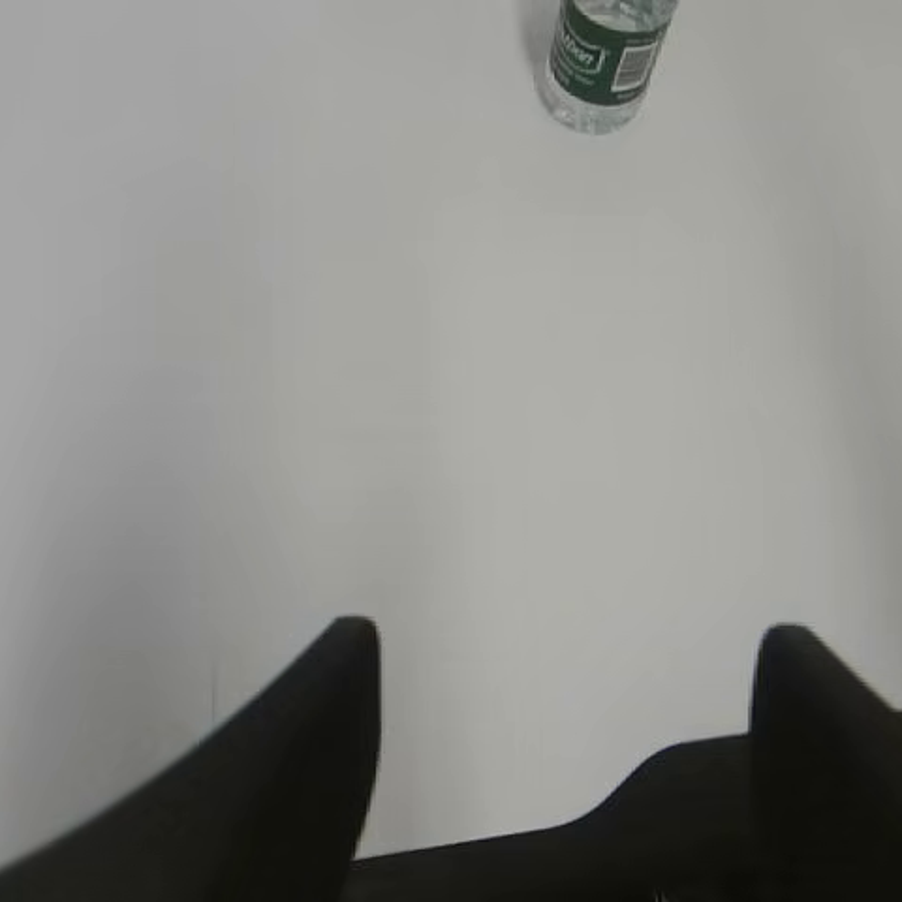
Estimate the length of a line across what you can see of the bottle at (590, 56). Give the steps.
True span ≈ 5.4 cm
Endpoints: (551, 47), (653, 72)
Span in pixels = √((653 − 551)² + (72 − 47)²) = 105 px
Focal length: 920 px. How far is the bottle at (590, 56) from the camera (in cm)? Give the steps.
Depth = focal length × true span / span in pixels = 920 × 5.4 / 105 = 47.3 cm
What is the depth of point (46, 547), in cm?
38.1
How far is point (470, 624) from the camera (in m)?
0.40
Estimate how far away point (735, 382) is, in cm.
46.6
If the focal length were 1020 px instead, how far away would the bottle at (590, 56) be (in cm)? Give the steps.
Depth = focal length × true span / span in pixels = 1020 × 5.4 / 105 = 52.5 cm
